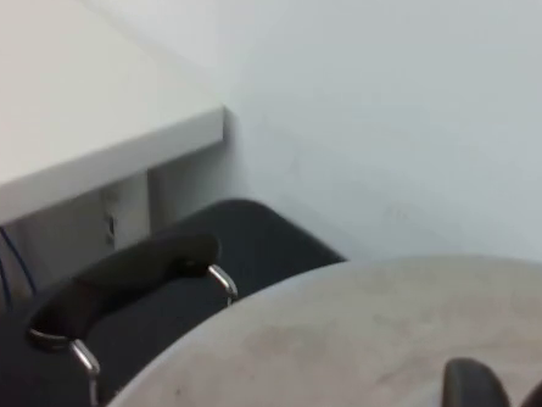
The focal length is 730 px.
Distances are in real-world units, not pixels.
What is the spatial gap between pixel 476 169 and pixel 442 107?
39mm

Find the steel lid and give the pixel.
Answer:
[362, 384]

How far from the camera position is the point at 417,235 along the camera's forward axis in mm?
456

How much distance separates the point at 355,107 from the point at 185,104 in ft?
0.516

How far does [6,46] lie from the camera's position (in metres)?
0.577

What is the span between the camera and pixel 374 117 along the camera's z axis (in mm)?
446

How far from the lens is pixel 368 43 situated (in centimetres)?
42.8

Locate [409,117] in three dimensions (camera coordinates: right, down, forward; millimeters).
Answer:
(81, -50, 425)

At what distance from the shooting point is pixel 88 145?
505 mm

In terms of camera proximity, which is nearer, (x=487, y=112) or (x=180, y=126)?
(x=487, y=112)

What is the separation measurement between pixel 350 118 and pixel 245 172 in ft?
0.430

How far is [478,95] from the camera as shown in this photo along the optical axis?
1.259ft

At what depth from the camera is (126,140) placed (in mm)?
516

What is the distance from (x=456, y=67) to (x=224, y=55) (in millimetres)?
201

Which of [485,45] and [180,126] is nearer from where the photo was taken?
[485,45]

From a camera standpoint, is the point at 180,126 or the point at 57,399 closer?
the point at 57,399

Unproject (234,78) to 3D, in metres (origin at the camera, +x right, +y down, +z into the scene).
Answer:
(-0.027, -0.091, 0.537)

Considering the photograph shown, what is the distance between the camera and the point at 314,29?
1.498ft
